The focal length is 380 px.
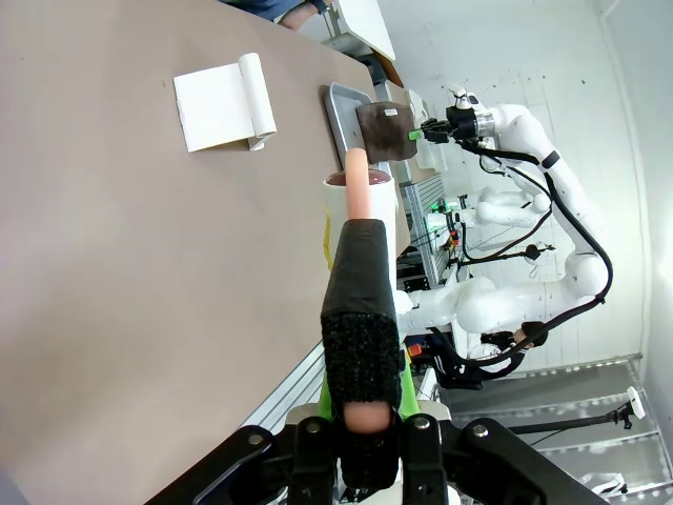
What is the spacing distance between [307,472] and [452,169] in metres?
3.709

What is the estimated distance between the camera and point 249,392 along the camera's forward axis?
0.470m

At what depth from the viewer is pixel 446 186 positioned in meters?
3.587

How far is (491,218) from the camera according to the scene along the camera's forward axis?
6.601 feet

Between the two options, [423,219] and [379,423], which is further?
[423,219]

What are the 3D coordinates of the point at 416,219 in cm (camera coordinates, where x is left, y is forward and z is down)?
(-45.7, 212.6, -22.0)

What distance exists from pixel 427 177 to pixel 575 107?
6.282ft

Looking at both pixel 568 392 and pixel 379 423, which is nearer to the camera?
pixel 379 423

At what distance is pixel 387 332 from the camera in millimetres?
89

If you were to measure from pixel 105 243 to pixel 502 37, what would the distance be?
3.810m

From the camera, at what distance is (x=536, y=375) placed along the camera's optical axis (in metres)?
3.882

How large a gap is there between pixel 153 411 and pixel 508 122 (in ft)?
3.232

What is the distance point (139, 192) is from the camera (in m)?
0.363

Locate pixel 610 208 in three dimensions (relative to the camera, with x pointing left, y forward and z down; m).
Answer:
(-2.653, 3.011, -0.477)

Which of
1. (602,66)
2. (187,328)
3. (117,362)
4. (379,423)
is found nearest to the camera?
(379,423)

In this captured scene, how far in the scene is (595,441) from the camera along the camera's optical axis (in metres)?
2.548

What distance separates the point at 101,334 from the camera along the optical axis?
30.1 centimetres
